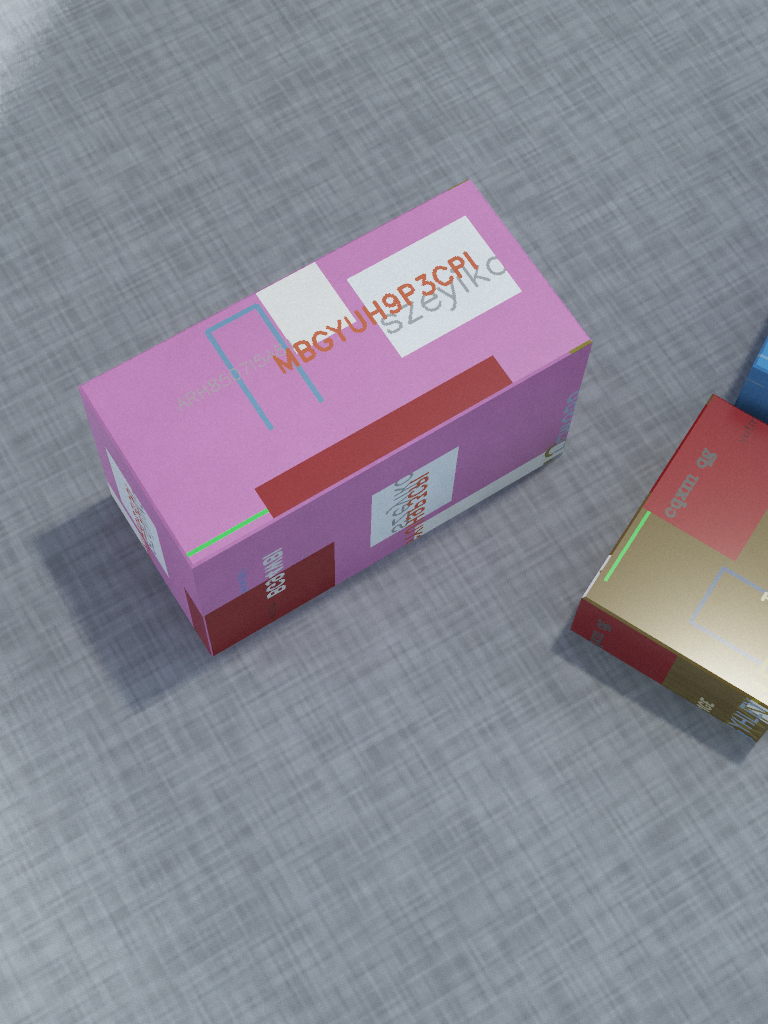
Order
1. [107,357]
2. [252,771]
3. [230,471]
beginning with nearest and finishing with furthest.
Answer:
[230,471] < [252,771] < [107,357]

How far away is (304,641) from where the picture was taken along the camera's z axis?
56.4cm

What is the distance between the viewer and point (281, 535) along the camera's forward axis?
0.505m

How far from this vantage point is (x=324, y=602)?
1.868 ft

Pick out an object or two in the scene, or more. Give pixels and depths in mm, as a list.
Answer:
- box (338,413): 506 mm

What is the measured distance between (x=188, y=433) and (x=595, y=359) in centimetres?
16.6

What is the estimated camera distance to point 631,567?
54.2 centimetres

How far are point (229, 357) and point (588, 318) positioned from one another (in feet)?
0.502

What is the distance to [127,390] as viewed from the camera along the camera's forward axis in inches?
19.97

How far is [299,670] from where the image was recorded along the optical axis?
560 millimetres

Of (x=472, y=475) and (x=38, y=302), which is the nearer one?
(x=472, y=475)

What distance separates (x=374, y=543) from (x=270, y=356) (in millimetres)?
77

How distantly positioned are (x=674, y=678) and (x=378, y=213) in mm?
197

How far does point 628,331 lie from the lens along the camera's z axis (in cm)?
60.9

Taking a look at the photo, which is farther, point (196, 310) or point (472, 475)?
point (196, 310)

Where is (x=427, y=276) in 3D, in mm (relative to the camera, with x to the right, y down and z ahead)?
(13, -69, 523)

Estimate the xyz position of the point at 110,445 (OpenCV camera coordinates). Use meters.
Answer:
(-0.079, -0.019, 0.510)

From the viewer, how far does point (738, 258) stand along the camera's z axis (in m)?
0.621
